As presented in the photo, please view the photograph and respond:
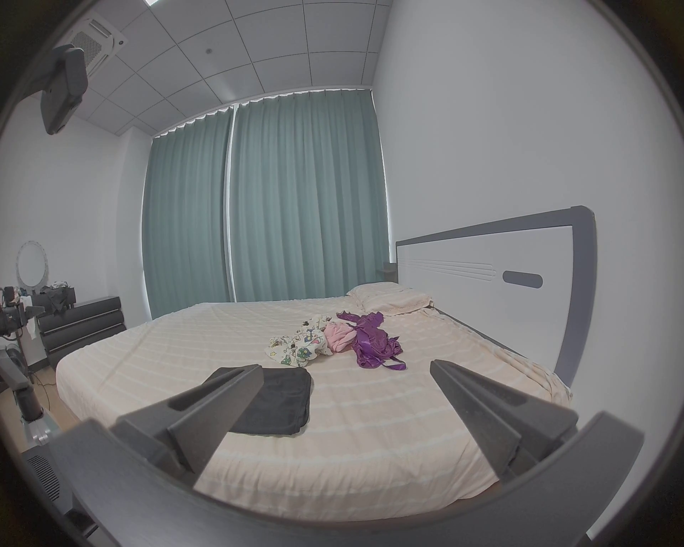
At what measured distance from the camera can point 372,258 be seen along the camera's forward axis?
2004 millimetres

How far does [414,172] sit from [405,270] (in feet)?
2.459

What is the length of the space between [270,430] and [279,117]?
2.738m

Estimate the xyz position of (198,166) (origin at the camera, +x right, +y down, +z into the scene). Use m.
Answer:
(-1.814, -1.357, 1.758)

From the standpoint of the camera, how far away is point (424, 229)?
3.673ft

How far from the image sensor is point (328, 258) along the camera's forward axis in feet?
6.455

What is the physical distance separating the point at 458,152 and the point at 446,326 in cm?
81.8

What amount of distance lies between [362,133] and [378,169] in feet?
1.657

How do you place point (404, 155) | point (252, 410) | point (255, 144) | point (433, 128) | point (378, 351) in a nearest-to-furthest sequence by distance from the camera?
1. point (252, 410)
2. point (378, 351)
3. point (433, 128)
4. point (404, 155)
5. point (255, 144)

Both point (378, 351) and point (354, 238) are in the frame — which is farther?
point (354, 238)

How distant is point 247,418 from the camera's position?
335 millimetres

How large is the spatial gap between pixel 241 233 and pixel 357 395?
2.009m

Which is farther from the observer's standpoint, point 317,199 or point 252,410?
point 317,199

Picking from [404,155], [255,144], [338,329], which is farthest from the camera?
[255,144]

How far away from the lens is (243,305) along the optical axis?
1.500 meters

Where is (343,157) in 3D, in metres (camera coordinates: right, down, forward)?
(0.021, -1.297, 1.848)

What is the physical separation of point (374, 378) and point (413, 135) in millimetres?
1462

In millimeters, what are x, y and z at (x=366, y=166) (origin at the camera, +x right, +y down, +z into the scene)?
(279, -1194, 1871)

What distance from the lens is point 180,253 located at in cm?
185.6

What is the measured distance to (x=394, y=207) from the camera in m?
1.706

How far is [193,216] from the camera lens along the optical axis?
182.1cm

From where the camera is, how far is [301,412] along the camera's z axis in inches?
14.35

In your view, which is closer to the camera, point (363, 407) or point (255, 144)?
point (363, 407)
